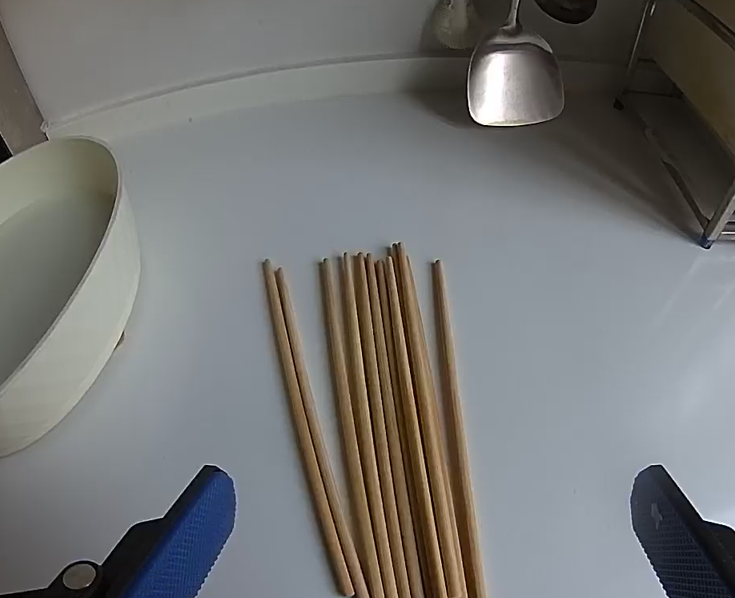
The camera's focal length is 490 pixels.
**How far is the spot at pixel (129, 238) from where the picture was taken? Give it in meters.**
about 0.329 metres

**what is distance of the spot at pixel (508, 471) to the camera
Give it in meters.**
about 0.263 metres

**How far off is the spot at pixel (662, 129) from the spot at pixel (175, 359)? Give it in meters.**
about 0.481 metres

**I want to know how far the spot at pixel (662, 129) is from the camera. Give it in meters.**
about 0.409 metres

**Let me check the distance from the spot at pixel (69, 105) to the spot at pixel (129, 238). Give it in meters.**
about 0.296 metres

**depth check: the spot at pixel (175, 359) vs the spot at pixel (69, 105), which is farther**
the spot at pixel (69, 105)

**The spot at pixel (508, 471) and the spot at pixel (675, 368): distance? Give it in meters.**
about 0.144 metres

**From the camera's point of view, is the spot at pixel (273, 506) more than 0.5 metres away?**
no

